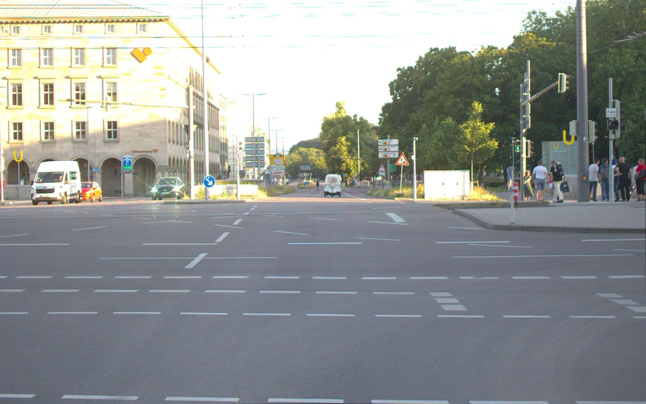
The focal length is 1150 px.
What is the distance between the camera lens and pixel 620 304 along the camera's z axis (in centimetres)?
1356

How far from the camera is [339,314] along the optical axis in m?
12.5

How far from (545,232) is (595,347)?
14874mm

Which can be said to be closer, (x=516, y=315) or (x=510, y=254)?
(x=516, y=315)

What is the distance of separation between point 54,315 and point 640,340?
236 inches

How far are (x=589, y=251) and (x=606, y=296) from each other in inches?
243

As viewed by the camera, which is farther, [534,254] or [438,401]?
[534,254]

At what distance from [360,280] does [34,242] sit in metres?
9.71

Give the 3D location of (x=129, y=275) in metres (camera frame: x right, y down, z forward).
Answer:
(-2.77, 1.11, 16.65)

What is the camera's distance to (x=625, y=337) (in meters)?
11.1

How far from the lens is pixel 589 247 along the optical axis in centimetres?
2119

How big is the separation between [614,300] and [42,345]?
7090 mm

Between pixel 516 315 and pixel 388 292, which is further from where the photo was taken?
pixel 388 292

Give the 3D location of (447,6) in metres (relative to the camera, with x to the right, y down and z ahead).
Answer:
(4.01, -6.00, 36.34)

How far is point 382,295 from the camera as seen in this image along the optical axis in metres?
14.4

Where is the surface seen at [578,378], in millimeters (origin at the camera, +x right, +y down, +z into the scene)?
(2012, 1400, 8988)

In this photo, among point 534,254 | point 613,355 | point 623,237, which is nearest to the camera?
point 613,355

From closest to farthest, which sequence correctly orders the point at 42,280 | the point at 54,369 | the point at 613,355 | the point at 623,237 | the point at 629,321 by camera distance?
the point at 54,369 → the point at 613,355 → the point at 629,321 → the point at 42,280 → the point at 623,237

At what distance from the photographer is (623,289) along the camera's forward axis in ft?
49.9

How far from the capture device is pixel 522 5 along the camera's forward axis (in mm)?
36480

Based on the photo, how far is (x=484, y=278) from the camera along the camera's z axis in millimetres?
16402

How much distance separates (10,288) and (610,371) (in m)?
8.55

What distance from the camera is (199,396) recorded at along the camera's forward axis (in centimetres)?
801
